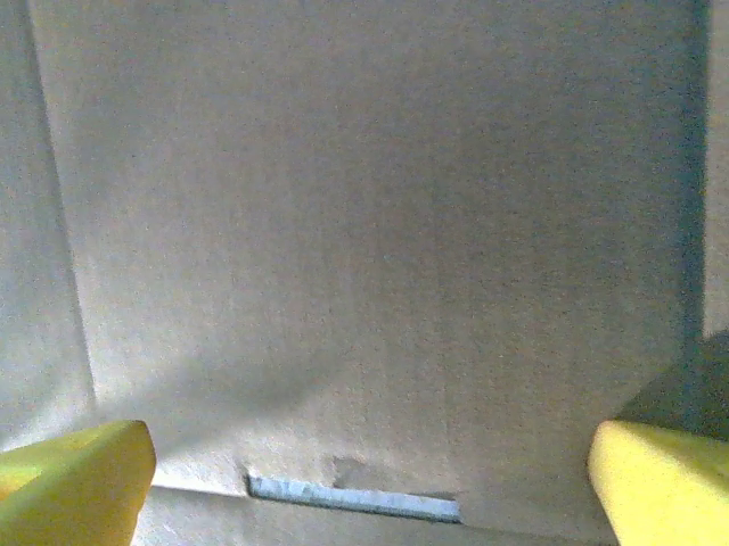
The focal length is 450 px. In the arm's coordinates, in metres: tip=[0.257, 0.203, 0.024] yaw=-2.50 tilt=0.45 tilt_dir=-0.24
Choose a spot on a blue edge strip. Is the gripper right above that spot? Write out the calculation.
Blue edge strip: at (401, 505)
Spot straight below the gripper: (390, 415)
Offset right in the picture: about 0.003 m
Offset up in the picture: about -0.023 m
Picture right, in the arm's axes = (cos(yaw), sin(yaw)) = (cos(-2.50), sin(-2.50)) = (-0.801, -0.598)
Picture up, in the arm's axes = (-sin(yaw), cos(yaw)) = (0.598, -0.801)
Move = offset right * picture right + offset up * picture up = 0.003 * (-0.801, -0.598) + (-0.023) * (0.598, -0.801) = (-0.016, 0.017) m
Target = tip + move = (0.257, 0.203) + (-0.016, 0.017) = (0.241, 0.220) m
Distance to move = sqrt((-0.016)^2 + 0.017^2) = 0.023 m
Lined up (within 0.02 m)? 0.023 >= 0.02, so no
